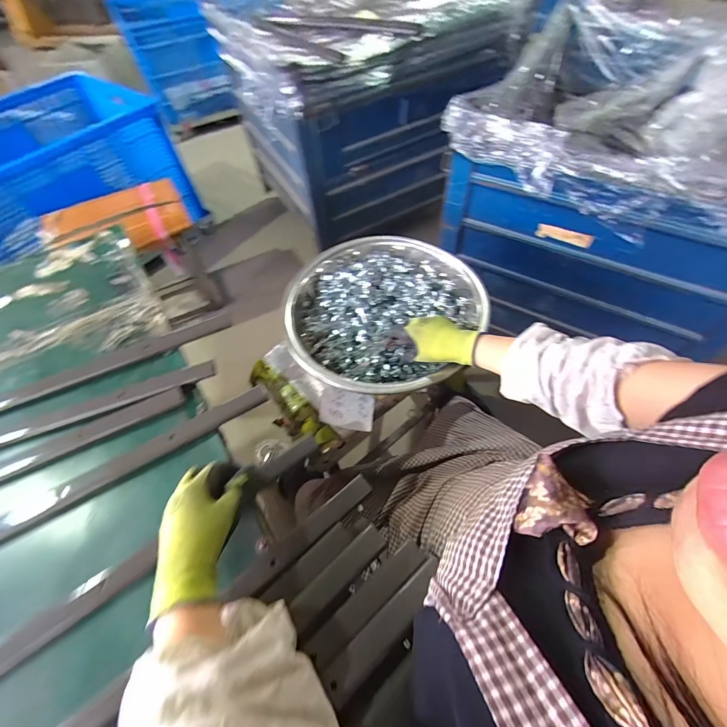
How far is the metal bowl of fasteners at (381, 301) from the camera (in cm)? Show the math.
Opposite edges: (283, 319), (490, 319)
Actual span ~ 41.1 cm
Span in pixels = 490 - 283 = 207 px
Focal length ~ 330 px
Depth = focal length * actual span / span in pixels = 330 * 41.1 / 207 = 65.5 cm
